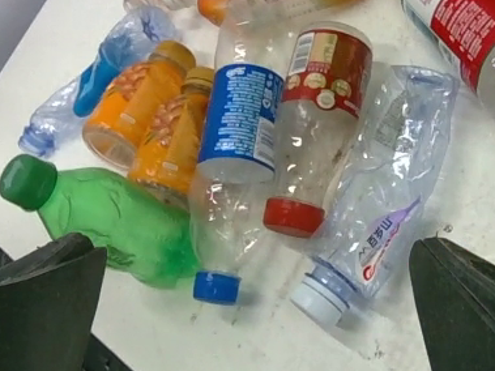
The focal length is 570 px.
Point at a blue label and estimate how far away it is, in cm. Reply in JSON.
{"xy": [244, 97], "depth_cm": 40.6}
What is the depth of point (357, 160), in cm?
37.9
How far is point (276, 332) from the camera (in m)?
0.38
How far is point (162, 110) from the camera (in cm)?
43.8
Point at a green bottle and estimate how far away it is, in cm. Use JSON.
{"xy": [88, 203], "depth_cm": 34.9}
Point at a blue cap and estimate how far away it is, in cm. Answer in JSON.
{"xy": [214, 284], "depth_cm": 37.3}
